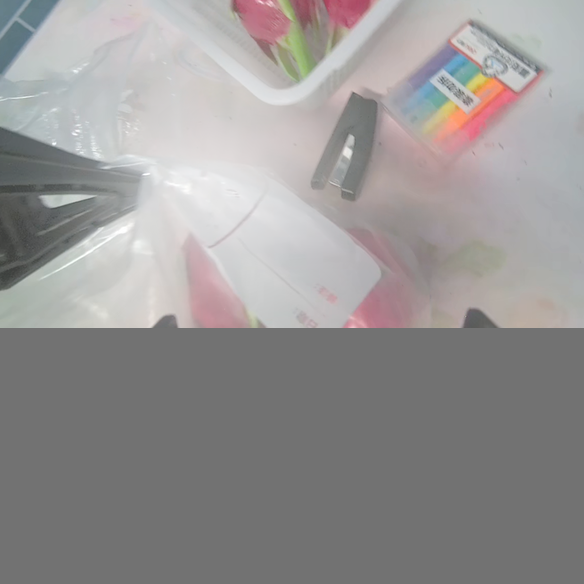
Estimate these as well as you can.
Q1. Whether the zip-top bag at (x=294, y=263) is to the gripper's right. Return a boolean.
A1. false

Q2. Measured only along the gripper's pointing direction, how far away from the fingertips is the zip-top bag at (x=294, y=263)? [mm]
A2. 76 mm

